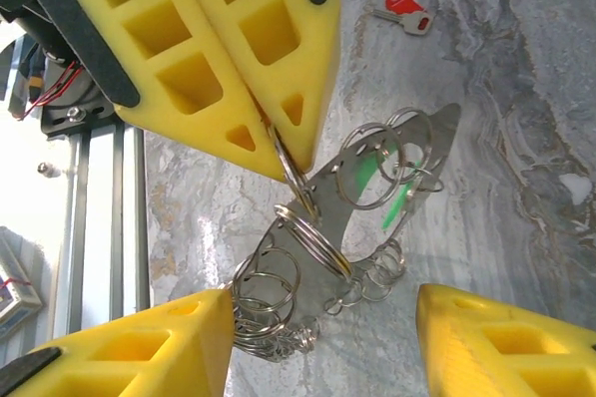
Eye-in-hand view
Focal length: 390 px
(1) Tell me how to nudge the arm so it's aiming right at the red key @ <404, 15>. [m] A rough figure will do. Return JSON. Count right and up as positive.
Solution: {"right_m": 0.07, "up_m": 0.04}
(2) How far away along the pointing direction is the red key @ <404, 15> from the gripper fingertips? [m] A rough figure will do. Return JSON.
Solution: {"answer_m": 0.28}
